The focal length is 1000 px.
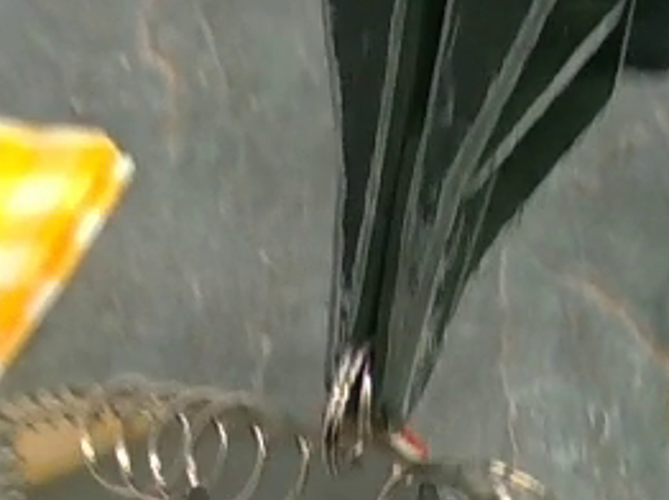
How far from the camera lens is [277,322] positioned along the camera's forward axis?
1.445 feet

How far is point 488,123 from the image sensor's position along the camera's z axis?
14.6 cm

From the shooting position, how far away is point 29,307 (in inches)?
16.74

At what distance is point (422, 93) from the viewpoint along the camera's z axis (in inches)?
5.86

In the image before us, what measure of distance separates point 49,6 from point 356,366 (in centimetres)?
51.5

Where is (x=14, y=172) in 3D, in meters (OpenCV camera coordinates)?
(-0.154, -0.036, 0.487)

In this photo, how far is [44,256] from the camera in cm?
44.3

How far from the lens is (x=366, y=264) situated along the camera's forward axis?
0.503 ft

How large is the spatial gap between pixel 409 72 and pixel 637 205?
0.406m

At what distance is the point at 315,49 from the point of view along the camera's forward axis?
605 millimetres

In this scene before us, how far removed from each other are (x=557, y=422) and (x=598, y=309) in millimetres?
74

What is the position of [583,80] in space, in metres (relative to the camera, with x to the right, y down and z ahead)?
(0.044, -0.030, 0.184)

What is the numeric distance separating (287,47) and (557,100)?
433mm

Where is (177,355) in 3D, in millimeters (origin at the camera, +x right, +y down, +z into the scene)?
(-66, 45, 421)

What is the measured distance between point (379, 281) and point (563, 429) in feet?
0.920

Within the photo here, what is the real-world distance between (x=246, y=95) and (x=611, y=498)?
298 millimetres

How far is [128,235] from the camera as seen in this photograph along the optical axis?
47.3cm

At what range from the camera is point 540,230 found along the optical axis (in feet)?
1.649
